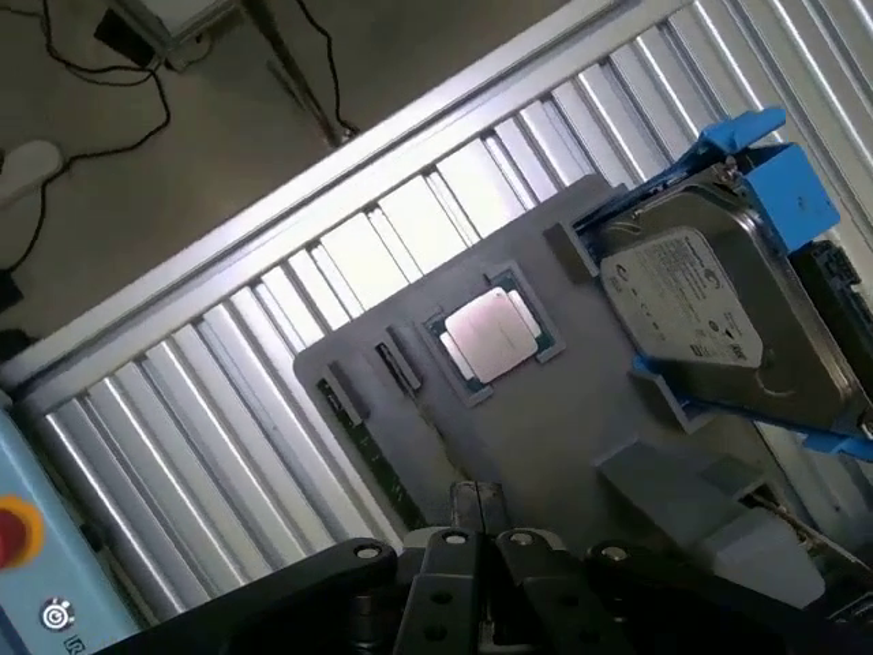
From the lens, the square silver processor at [493, 333] is about 289mm away.
The physical width of the square silver processor at [493, 333] comes out to 49mm.
